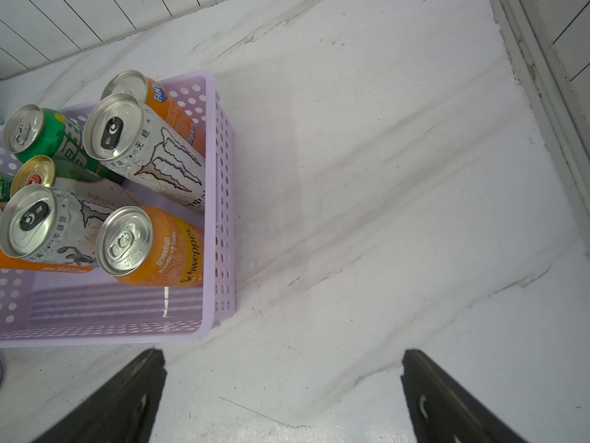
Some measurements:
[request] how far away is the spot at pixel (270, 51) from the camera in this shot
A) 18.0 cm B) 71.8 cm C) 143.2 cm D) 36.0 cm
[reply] D
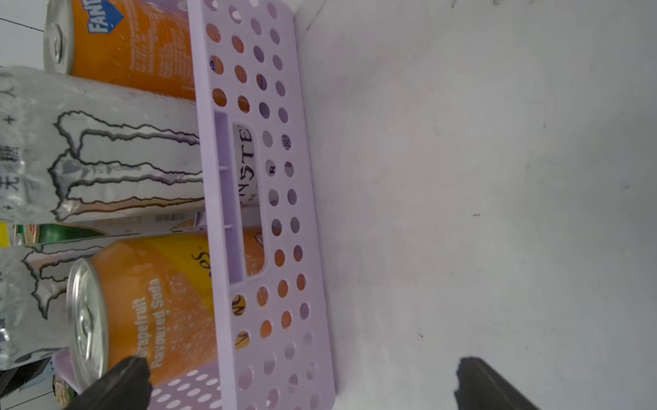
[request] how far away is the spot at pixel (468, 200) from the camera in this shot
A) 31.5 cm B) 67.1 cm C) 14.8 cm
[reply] C
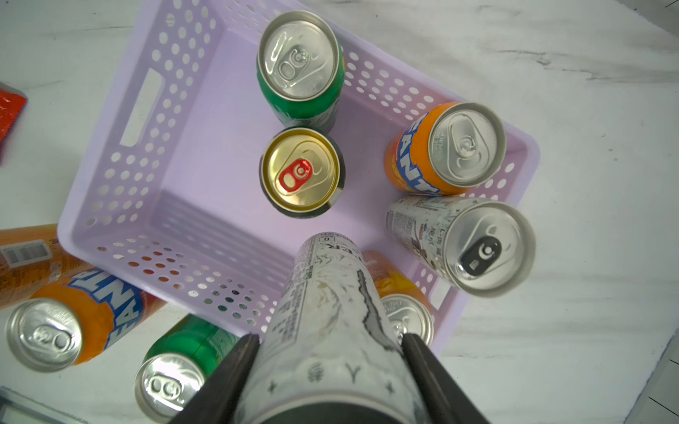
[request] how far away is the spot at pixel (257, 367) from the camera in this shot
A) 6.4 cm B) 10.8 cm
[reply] A
